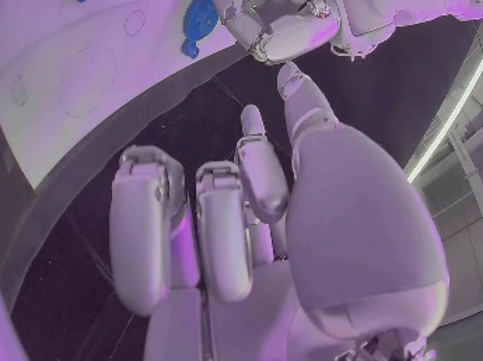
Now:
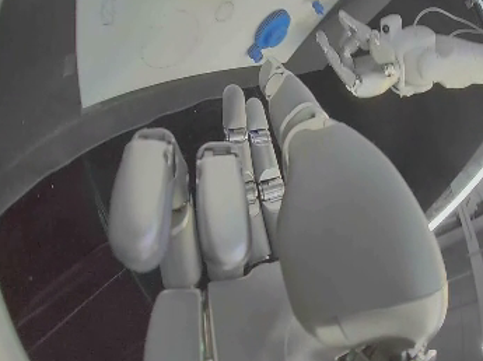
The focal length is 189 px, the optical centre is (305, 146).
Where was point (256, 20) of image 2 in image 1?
[180, 13]
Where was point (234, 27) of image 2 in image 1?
[154, 33]
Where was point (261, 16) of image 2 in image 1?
[183, 7]
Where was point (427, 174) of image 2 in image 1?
[411, 110]
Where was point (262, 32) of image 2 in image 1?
[188, 24]
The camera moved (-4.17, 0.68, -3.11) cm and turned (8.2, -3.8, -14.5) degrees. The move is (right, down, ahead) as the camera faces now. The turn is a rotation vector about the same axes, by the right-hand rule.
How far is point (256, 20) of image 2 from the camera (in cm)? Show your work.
In image 1: (180, 13)
Lens distortion: too large to triangulate
Depth by eye ≈ 24.3 cm
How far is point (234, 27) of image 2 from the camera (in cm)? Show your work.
In image 1: (154, 33)
Lens distortion: too large to triangulate
Depth by eye ≈ 22.1 cm
